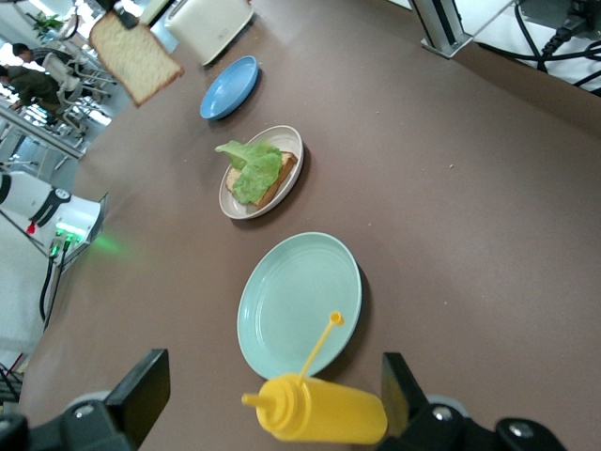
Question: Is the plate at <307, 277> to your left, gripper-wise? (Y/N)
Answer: N

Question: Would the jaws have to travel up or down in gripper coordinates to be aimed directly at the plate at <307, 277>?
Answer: down

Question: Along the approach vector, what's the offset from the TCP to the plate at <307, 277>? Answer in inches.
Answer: ~13 inches

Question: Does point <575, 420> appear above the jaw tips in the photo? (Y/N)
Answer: N

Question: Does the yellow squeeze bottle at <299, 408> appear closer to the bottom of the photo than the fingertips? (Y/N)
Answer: Y

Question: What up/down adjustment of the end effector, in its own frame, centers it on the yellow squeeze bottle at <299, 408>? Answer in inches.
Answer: down by 3 inches

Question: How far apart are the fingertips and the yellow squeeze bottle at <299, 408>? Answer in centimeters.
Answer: ~13 centimeters

